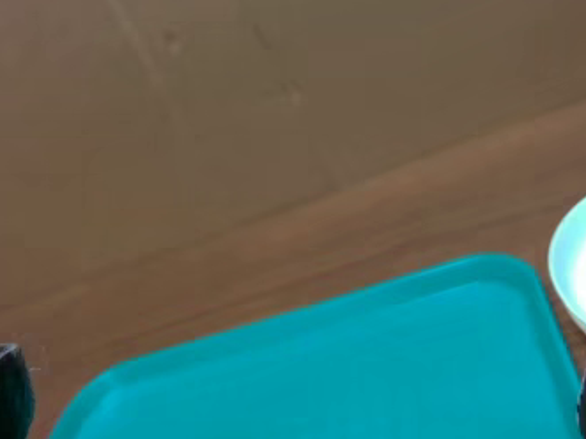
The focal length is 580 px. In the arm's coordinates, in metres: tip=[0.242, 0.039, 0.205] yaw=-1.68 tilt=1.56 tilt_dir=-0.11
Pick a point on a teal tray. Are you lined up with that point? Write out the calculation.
Teal tray: pixel (400, 385)
Going straight down, the gripper lands: below the picture
Offset right in the picture ≈ -0.039 m
Offset up in the picture ≈ 0.206 m
Picture right, in the arm's axes = (cos(yaw), sin(yaw)) = (cos(-1.68), sin(-1.68)) = (-0.109, -0.994)
Picture up, in the arm's axes = (-sin(yaw), cos(yaw)) = (0.994, -0.109)
Move = offset right × picture right + offset up × picture up = -0.039 × (-0.109, -0.994) + 0.206 × (0.994, -0.109) = (0.209, 0.016) m
Target = tip + move = (0.242, 0.039) + (0.209, 0.016) = (0.451, 0.055) m
Length of the move = √(0.209² + 0.016²) = 0.210 m
Lined up (within 0.02 m)? 0.210 ≥ 0.02, so no
